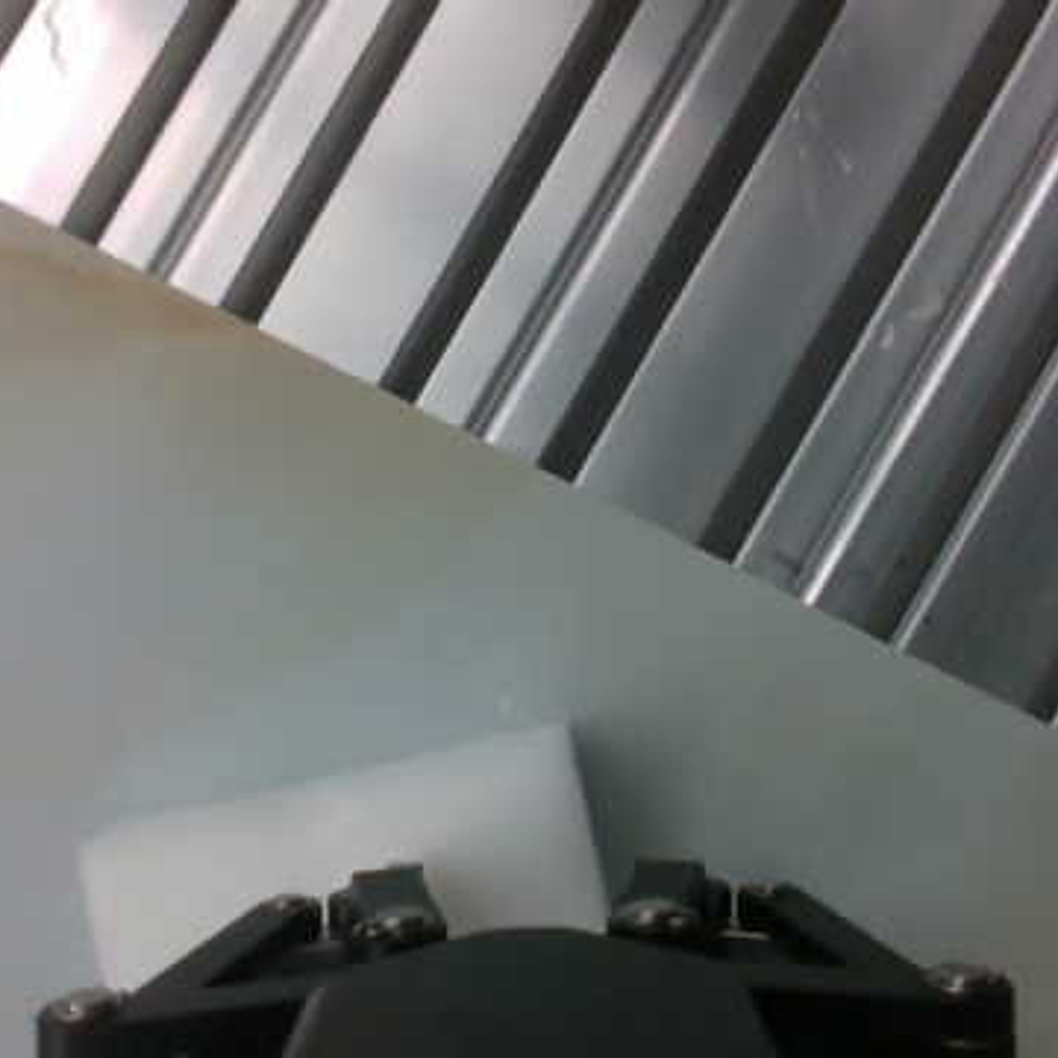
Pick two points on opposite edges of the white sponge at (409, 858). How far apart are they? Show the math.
Physical size ≈ 9.9 cm
Opposite edges: (93, 922), (589, 823)
Apparent size = √((589 - 93)² + (922 - 823)²) = 506 px
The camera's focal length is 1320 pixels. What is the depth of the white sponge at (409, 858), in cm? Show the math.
Distance = focal length · physical size / apparent size = 1320 · 9.9 / 506 = 25.8 cm
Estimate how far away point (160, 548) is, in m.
0.296
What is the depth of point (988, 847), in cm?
29.1
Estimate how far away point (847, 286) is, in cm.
29.7
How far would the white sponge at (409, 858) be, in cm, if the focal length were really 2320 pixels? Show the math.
Distance = focal length · physical size / apparent size = 2320 · 9.9 / 506 = 45.4 cm
